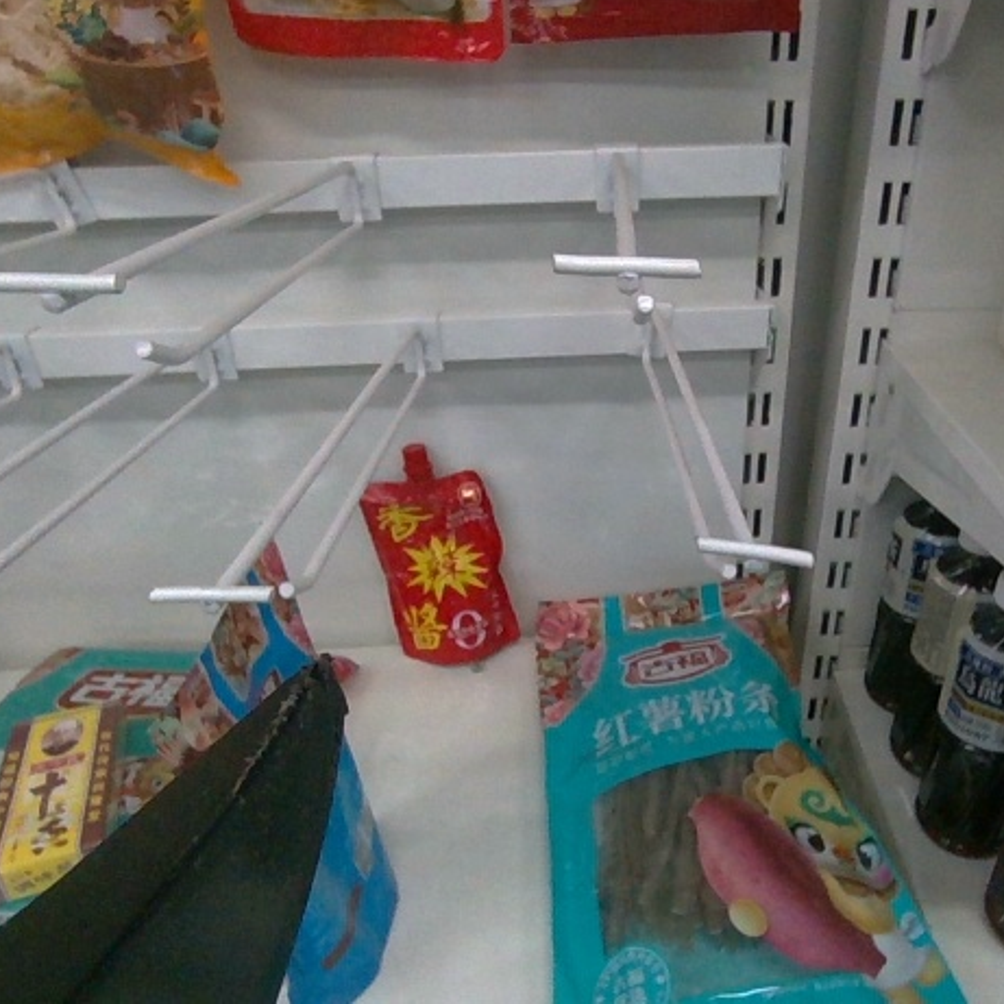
the teal noodle packet near 719,833 vs the red pouch near 430,580 nearer	The teal noodle packet
required jaw opening for the red pouch near 430,580	9.2 centimeters
